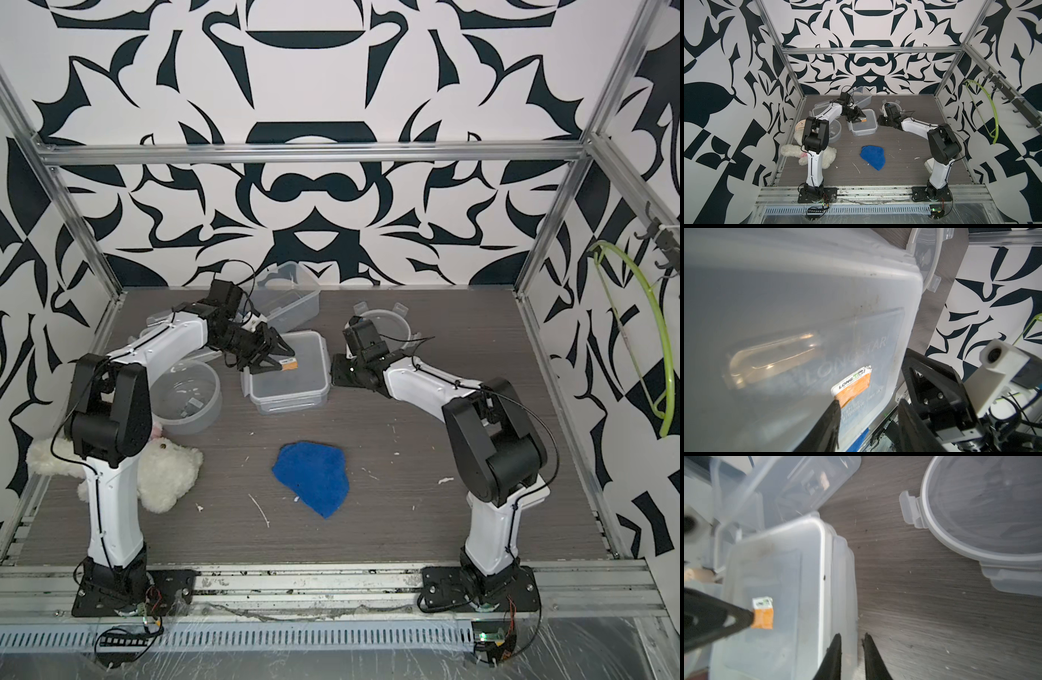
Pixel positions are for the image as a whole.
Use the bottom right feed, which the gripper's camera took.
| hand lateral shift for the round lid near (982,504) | 13 cm to the right. |
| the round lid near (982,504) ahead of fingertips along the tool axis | 9 cm. |
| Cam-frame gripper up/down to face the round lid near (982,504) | Up. |
